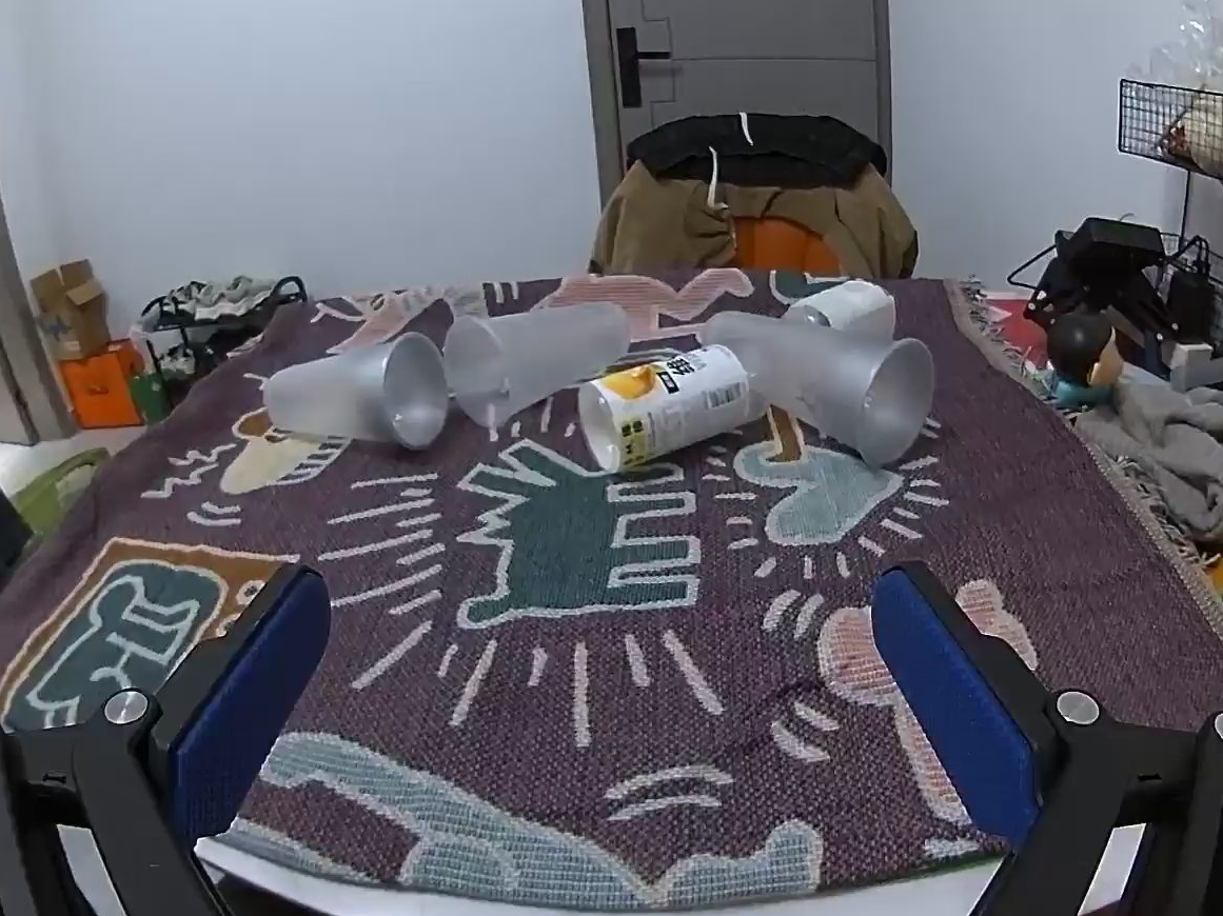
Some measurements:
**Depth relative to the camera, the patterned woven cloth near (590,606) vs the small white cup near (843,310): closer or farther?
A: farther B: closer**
B

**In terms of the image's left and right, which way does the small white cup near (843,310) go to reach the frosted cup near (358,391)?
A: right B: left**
B

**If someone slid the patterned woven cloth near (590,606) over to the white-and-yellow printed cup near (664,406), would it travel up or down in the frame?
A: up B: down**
A

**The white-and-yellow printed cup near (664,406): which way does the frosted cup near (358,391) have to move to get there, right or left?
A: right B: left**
A

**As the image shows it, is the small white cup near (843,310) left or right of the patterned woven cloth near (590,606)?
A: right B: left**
A

